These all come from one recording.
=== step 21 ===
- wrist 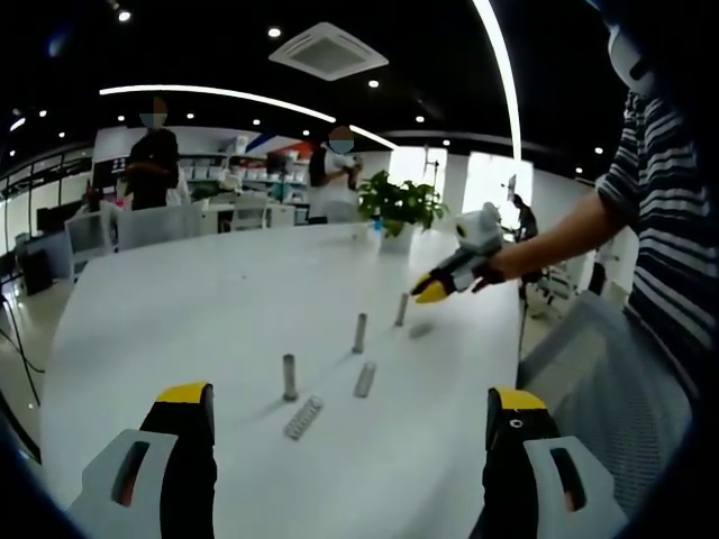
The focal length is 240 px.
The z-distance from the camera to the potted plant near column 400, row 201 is 0.92 m.
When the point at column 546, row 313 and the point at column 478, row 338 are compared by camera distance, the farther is the point at column 546, row 313.
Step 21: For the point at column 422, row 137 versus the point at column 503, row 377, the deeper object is the point at column 422, row 137.
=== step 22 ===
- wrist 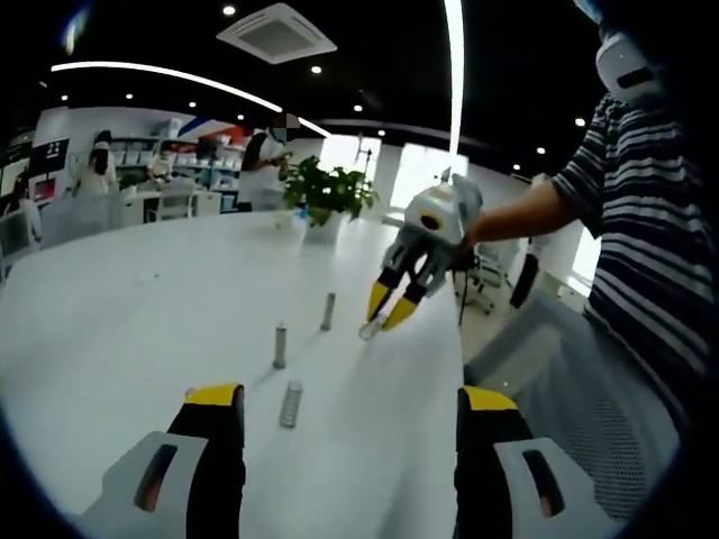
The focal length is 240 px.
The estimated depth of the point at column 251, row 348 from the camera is 0.28 m.
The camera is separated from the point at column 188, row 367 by 0.21 m.
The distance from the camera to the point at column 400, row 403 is 0.24 m.
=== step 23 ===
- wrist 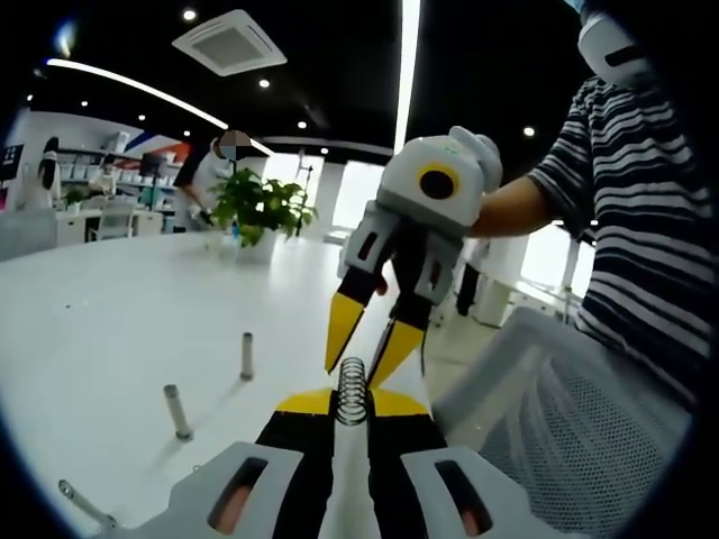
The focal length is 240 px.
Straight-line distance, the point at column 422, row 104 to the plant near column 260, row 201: 2.96 m.
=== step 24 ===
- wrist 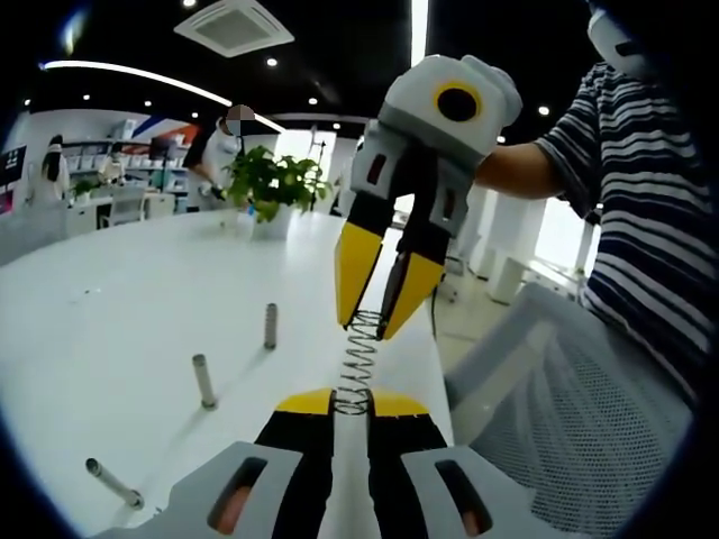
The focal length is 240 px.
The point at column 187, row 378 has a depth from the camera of 0.18 m.
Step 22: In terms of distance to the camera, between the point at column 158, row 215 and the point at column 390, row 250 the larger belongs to the point at column 158, row 215.
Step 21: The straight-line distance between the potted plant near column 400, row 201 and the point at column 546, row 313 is 2.99 m.
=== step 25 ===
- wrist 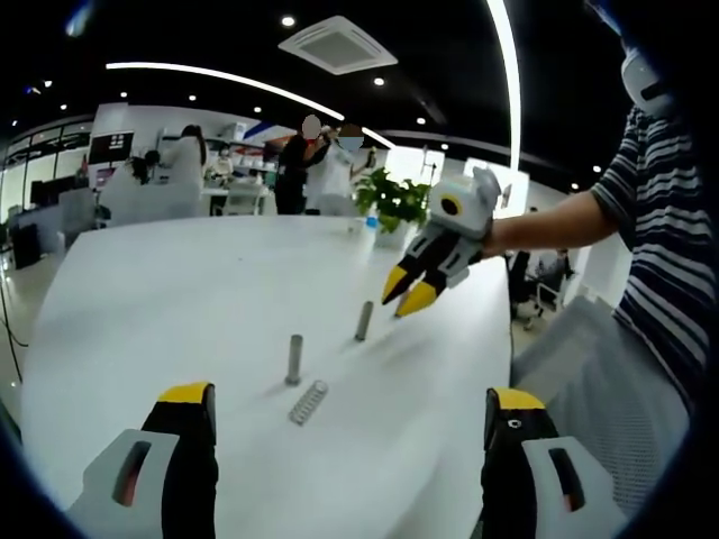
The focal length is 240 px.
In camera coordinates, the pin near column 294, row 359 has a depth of 0.21 m.
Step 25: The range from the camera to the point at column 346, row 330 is 0.34 m.
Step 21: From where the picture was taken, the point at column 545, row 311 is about 2.52 m away.
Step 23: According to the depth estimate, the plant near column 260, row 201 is 0.74 m from the camera.
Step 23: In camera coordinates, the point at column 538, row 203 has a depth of 0.27 m.
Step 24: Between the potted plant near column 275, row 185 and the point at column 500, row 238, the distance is 4.44 m.
